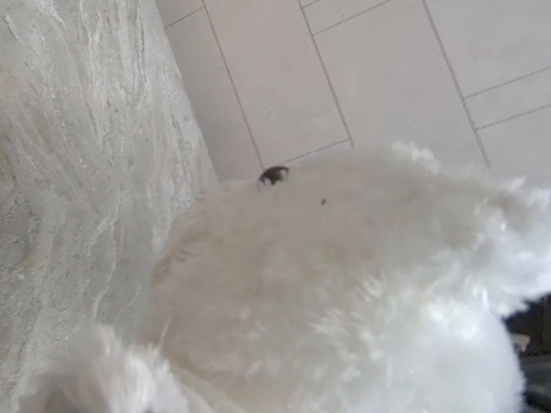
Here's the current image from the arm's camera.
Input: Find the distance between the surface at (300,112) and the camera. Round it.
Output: 78 cm
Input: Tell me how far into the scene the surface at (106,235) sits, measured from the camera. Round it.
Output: 47 cm
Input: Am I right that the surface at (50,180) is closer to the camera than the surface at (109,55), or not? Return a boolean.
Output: true
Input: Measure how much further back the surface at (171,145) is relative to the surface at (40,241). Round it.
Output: 25 cm
